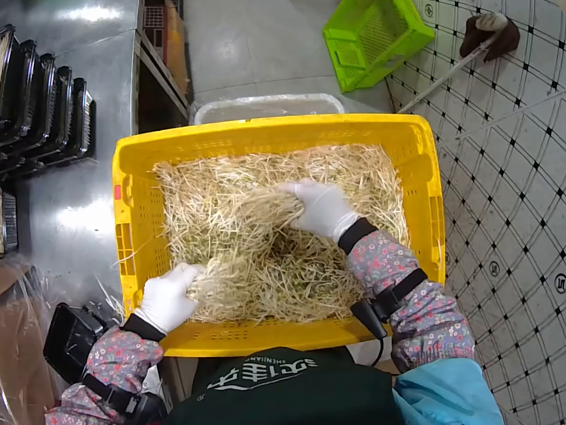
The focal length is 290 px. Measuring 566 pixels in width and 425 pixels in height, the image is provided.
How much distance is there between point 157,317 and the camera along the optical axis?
389mm

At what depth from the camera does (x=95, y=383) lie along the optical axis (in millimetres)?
291

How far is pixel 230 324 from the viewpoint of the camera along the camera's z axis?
0.565 meters

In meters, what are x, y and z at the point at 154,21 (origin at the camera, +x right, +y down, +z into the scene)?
(-0.480, -0.769, 0.898)

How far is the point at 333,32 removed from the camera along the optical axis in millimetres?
1392

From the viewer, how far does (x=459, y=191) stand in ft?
3.357

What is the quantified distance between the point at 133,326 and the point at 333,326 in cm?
36.0

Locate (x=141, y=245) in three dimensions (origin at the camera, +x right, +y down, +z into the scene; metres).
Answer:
(-0.246, 0.059, 0.466)

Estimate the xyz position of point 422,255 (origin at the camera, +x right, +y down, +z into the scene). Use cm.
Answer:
(27.4, 8.0, 51.7)

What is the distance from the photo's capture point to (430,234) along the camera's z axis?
1.614 feet

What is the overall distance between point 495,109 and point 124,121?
1.052m

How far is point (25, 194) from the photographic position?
0.502 m

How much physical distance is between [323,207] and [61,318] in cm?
65.4

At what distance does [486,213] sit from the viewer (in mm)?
884

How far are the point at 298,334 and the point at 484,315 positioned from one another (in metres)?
0.919

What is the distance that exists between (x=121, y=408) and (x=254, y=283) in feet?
1.213

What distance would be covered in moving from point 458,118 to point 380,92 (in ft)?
1.874

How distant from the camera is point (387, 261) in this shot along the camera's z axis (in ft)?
1.269
